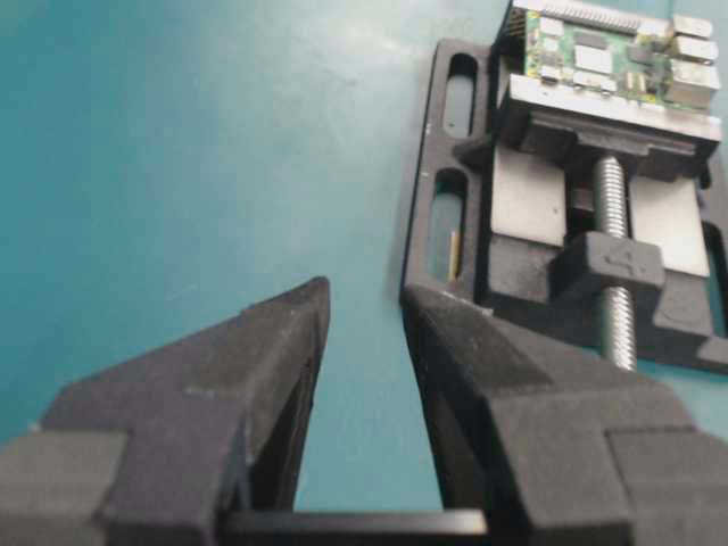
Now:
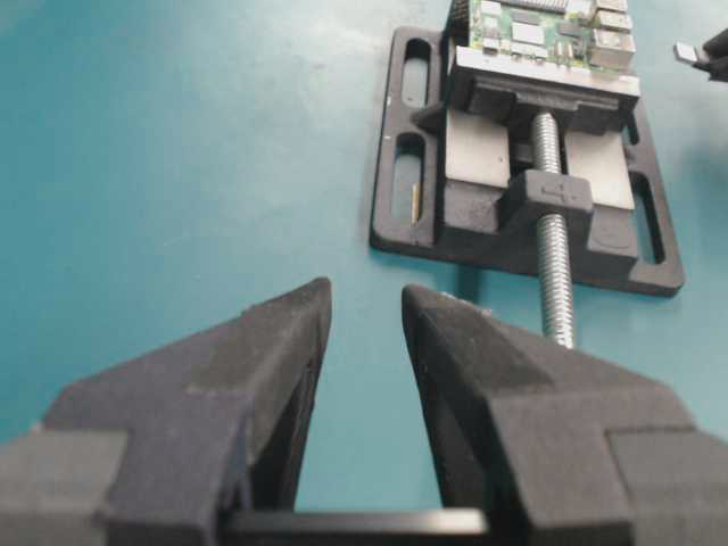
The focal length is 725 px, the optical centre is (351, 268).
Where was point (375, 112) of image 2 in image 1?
[412, 141]
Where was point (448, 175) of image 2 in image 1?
[494, 229]
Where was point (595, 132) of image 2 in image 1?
[665, 178]
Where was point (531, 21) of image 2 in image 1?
[597, 44]
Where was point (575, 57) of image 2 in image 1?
[647, 91]
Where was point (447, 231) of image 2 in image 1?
[491, 297]
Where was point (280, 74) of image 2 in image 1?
[307, 91]
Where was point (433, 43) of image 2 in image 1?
[481, 60]
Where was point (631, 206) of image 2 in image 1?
[706, 272]
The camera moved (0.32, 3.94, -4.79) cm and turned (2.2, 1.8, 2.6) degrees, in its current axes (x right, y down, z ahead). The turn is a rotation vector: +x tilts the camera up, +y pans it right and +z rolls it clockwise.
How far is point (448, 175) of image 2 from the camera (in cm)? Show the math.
Match in image 1: (494, 229)
Lens distortion: small
With the camera's turn undone = (494, 229) rotated by (-2.2, -1.8, -2.6) degrees = (469, 251)
Parallax in y = 251 - 175 = 76 px
Pixels from centre = 251 - 268 = -17 px
Depth = (focal length * move down - pixels from centre * move ahead) / parallax = (725 * 3.94 - (-17) * (-4.79)) / 76 = (2856.5 - 81.43) / 76 = 2775.07 / 76 = 36.5 cm
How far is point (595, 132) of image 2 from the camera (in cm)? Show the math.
Match in image 1: (665, 178)
Lens distortion: small
With the camera's turn undone = (665, 178) rotated by (-2.2, -1.8, -2.6) degrees = (633, 194)
Parallax in y = 194 - 132 = 62 px
Pixels from centre = 194 - 268 = -74 px
Depth = (focal length * move down - pixels from centre * move ahead) / parallax = (725 * 3.94 - (-74) * (-4.79)) / 62 = (2856.5 - 354.46) / 62 = 2502.04 / 62 = 40.4 cm
